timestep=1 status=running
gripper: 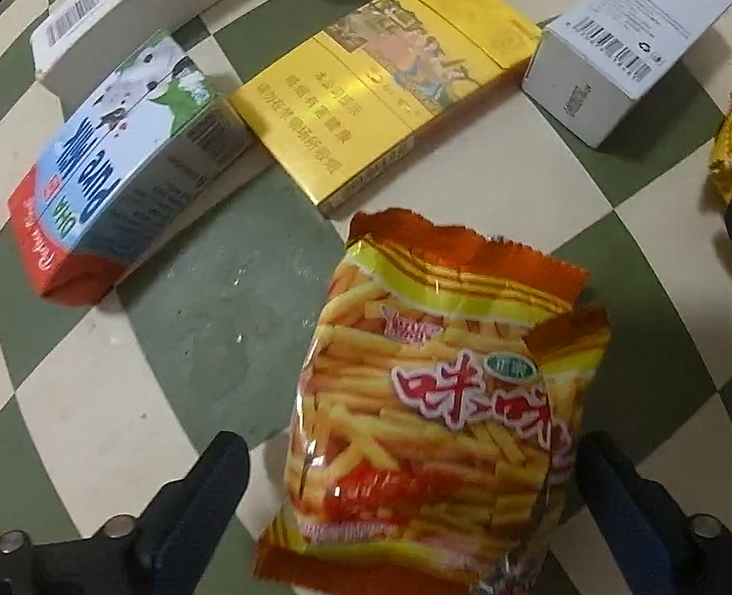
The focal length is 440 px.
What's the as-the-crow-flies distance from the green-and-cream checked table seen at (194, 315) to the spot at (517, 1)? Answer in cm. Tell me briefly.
That's roughly 18.7 cm.
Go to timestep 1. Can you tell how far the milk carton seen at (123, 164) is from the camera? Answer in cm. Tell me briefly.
That's 12.6 cm.
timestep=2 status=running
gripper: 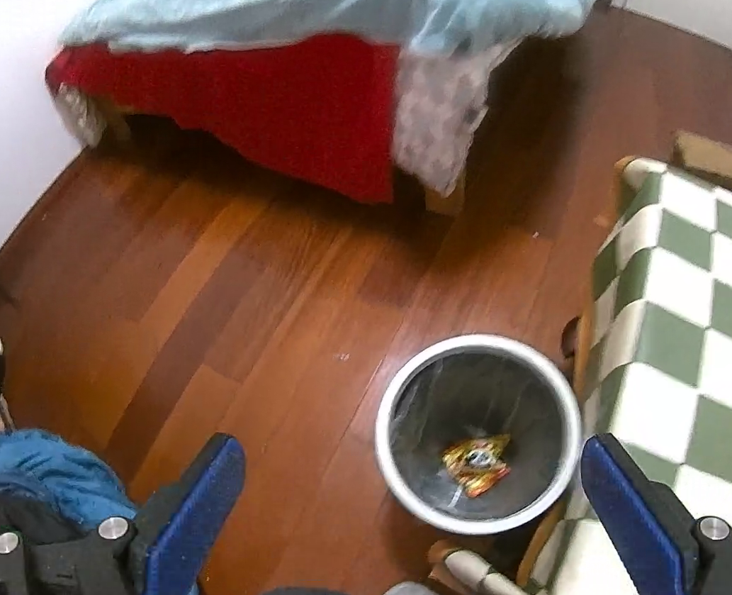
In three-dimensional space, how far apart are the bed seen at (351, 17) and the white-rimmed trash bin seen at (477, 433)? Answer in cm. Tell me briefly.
I'd say 74.9 cm.
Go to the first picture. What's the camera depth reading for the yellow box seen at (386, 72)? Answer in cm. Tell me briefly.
About 14.1 cm.
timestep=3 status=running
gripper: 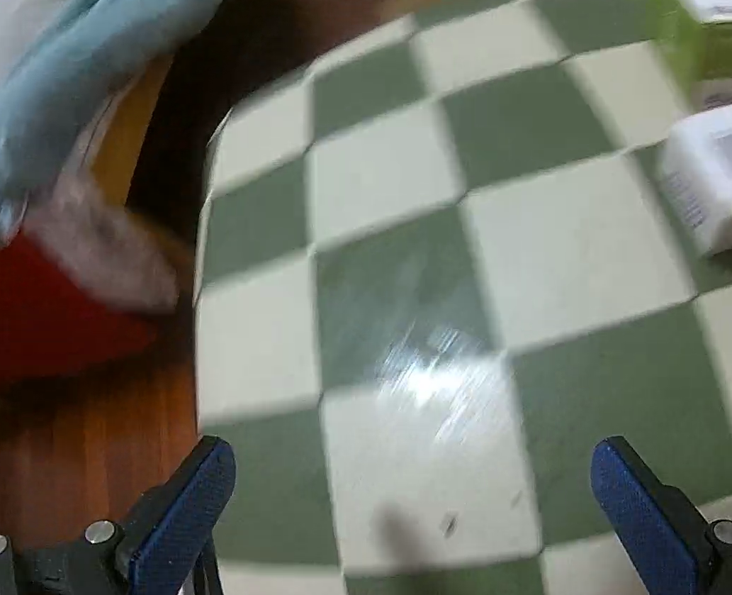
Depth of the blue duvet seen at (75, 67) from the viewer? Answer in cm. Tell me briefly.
Approximately 45.1 cm.
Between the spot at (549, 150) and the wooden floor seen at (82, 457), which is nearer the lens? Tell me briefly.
The spot at (549, 150), by the look of it.
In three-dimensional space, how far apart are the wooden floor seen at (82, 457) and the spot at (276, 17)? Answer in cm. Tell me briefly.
Roughly 158.0 cm in a straight line.
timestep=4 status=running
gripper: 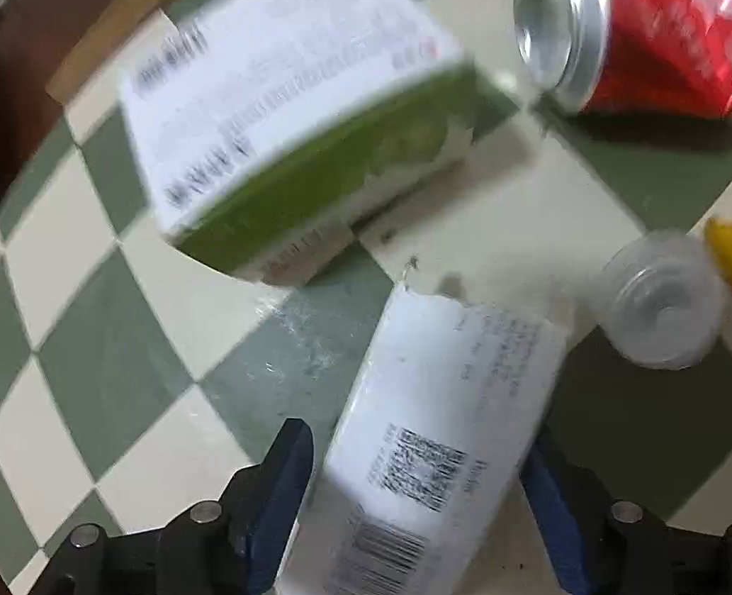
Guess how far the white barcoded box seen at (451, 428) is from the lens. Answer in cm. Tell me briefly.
About 9.2 cm from the camera.
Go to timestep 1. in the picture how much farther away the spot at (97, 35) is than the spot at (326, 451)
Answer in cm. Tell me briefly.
Roughly 3.0 cm.
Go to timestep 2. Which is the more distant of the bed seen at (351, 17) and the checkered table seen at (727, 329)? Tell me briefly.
That would be the bed.
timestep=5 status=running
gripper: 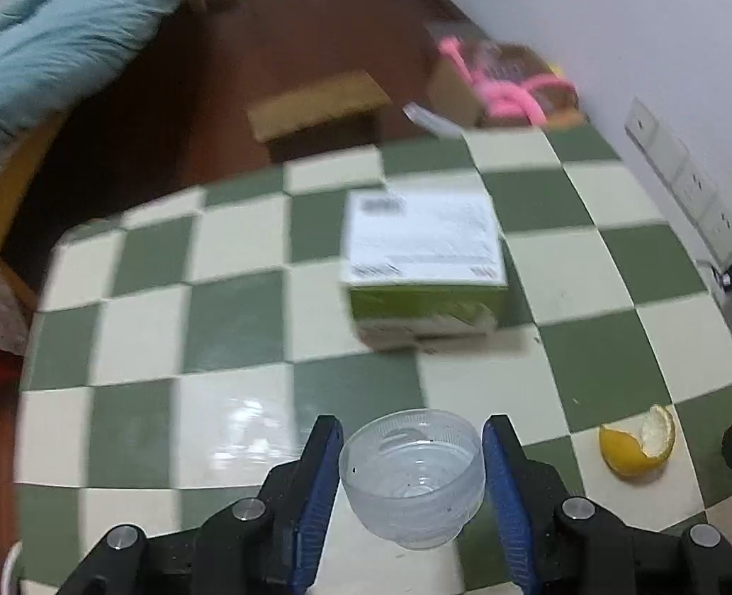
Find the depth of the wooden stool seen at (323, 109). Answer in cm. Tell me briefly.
80.4 cm, roughly.
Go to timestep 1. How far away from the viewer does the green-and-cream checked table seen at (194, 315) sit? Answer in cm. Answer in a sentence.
The camera is 15.0 cm from the green-and-cream checked table seen at (194, 315).
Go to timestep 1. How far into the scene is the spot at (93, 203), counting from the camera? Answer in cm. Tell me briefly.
Around 12.6 cm.
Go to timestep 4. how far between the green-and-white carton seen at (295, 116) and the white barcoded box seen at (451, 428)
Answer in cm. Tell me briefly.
My estimate is 8.3 cm.
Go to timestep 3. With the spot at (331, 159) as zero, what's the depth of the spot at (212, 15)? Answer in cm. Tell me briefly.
My estimate is 56.7 cm.
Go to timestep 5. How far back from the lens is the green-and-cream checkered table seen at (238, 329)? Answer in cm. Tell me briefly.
28.3 cm, roughly.
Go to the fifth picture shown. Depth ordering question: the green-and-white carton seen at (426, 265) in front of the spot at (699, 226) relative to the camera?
yes
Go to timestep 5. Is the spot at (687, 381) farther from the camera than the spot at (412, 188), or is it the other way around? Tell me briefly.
That's the spot at (412, 188).
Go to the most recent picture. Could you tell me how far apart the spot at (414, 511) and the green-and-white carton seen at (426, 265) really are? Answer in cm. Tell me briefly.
About 13.5 cm, straight-line.
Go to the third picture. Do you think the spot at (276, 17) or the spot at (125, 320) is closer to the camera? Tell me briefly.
The spot at (125, 320) is closer to the camera.
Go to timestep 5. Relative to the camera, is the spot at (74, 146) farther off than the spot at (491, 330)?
yes
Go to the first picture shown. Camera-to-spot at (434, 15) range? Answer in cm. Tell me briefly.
Roughly 14.2 cm from the viewpoint.
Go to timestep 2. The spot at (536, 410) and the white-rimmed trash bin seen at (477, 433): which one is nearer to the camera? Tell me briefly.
It looks like the spot at (536, 410) is nearer.
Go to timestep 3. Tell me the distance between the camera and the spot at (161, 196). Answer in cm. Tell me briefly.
The spot at (161, 196) sits about 115.5 cm away.
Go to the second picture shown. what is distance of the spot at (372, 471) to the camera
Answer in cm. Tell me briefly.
The spot at (372, 471) sits about 73.4 cm away.
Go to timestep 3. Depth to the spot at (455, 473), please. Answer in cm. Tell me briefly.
Somewhere near 15.2 cm.
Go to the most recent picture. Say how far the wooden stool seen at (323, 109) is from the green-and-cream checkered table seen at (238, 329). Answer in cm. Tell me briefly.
My estimate is 65.2 cm.
